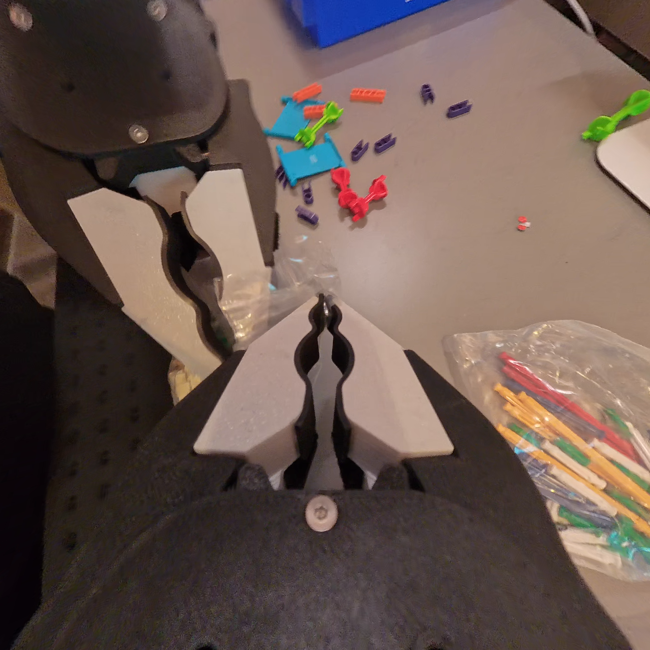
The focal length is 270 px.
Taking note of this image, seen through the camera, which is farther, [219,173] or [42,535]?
[42,535]

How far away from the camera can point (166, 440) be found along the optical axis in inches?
2.58

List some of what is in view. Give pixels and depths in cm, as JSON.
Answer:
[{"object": "blue bin", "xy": [351, 21], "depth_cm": 33.3}, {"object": "grey table", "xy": [457, 246], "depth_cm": 23.2}, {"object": "bag", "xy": [302, 267], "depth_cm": 13.7}]

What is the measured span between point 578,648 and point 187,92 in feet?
0.54

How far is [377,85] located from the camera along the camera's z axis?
31.4 cm

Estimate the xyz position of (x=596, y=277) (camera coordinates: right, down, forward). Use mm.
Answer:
(206, -36, 207)

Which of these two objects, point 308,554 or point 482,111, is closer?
point 308,554

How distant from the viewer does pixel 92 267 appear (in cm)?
10.1

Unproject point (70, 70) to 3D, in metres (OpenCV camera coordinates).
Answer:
(-0.085, -0.085, 0.091)

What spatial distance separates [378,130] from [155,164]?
262mm

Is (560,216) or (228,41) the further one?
(228,41)

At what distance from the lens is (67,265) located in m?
0.26

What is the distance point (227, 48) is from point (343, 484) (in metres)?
0.55

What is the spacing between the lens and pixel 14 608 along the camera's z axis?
164mm

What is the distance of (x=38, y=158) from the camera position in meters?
0.09

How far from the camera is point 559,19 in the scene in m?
0.31

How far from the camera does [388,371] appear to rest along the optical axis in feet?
0.28

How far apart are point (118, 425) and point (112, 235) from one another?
15.9 centimetres
